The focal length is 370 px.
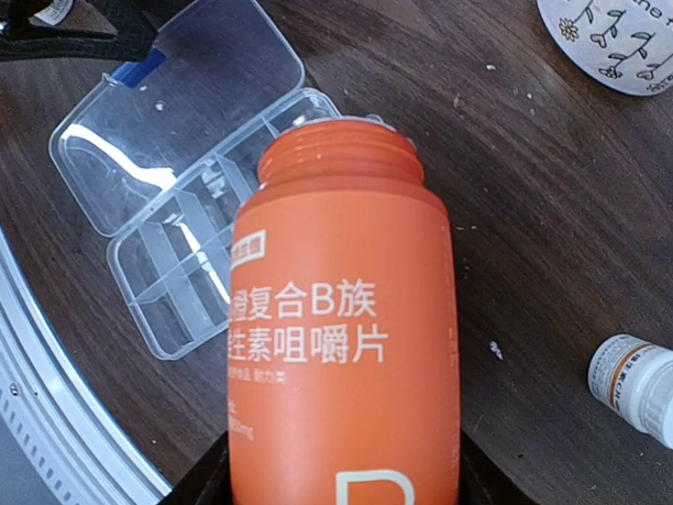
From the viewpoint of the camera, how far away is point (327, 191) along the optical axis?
66 millimetres

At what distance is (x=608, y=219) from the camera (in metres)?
0.13

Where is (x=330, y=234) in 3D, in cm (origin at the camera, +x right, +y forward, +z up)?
(-0.1, 6.4, 0.3)

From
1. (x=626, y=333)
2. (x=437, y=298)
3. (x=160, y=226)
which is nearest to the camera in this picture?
(x=437, y=298)

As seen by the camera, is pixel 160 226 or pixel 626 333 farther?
pixel 160 226

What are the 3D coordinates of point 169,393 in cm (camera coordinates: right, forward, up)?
(-8.7, 17.3, -7.4)

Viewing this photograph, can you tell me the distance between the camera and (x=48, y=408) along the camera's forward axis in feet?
0.63

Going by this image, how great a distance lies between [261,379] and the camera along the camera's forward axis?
0.202 feet

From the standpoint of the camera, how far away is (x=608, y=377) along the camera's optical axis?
4.55 inches

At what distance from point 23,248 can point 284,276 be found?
0.823ft

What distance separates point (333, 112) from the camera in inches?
5.99

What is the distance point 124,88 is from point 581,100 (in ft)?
0.80

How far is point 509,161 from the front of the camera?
5.64 inches

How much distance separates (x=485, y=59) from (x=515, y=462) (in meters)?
0.19

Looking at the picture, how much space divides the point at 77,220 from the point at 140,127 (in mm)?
70

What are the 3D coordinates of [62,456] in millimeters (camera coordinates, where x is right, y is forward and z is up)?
(-197, 189, -146)

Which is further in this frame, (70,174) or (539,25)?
(70,174)

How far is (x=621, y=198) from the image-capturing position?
0.13 m

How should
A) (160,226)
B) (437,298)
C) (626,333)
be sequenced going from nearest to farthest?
(437,298), (626,333), (160,226)

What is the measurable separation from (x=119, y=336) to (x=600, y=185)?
25.4 centimetres

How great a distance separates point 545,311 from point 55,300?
0.897 feet

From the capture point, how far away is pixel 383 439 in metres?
0.06

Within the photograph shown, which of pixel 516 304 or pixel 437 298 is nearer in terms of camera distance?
pixel 437 298
